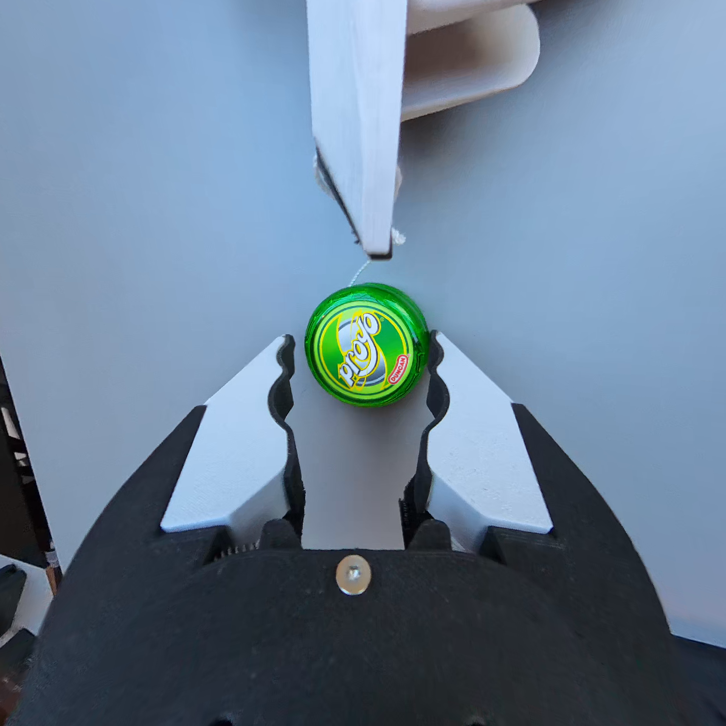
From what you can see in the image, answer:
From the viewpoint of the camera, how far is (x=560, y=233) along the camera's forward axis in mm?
130

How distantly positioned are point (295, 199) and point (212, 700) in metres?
0.164

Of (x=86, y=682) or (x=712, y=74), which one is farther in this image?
(x=712, y=74)

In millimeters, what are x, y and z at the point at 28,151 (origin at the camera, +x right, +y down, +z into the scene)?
(-184, -117, 168)

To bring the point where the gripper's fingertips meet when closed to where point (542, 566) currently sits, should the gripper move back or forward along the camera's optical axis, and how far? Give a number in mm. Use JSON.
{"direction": "back", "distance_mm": 98}

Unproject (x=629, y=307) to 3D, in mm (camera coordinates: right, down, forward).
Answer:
(116, -24, 133)

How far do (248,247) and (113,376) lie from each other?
0.444ft

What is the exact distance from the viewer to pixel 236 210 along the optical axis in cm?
15.5

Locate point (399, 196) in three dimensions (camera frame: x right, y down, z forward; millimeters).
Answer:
(16, -76, 139)

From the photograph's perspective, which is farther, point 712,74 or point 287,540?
point 712,74

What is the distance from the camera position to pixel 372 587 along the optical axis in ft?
0.160

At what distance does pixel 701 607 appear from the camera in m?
0.166

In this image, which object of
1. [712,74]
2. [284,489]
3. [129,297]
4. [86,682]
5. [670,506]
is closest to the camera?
[86,682]

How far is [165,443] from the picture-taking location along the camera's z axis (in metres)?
0.079

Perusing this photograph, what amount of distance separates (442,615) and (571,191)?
0.153m

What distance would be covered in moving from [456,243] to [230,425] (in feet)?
0.395

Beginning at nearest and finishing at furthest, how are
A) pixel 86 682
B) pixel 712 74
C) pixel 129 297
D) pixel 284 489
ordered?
pixel 86 682 < pixel 284 489 < pixel 712 74 < pixel 129 297

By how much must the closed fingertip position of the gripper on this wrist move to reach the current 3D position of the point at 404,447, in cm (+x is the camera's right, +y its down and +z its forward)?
(2.5, 6.3, 2.3)

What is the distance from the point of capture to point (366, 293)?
5.15 inches

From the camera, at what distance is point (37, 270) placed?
0.191 metres

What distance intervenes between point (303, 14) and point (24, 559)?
0.478 m

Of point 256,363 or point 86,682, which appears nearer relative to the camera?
point 86,682

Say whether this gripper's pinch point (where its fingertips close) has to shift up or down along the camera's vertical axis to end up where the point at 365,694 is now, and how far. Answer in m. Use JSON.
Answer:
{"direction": "down", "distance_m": 0.057}

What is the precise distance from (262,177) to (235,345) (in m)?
0.089

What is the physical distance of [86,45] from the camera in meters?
0.146

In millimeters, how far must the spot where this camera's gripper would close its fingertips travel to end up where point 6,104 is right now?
226

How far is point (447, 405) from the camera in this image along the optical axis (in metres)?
0.091
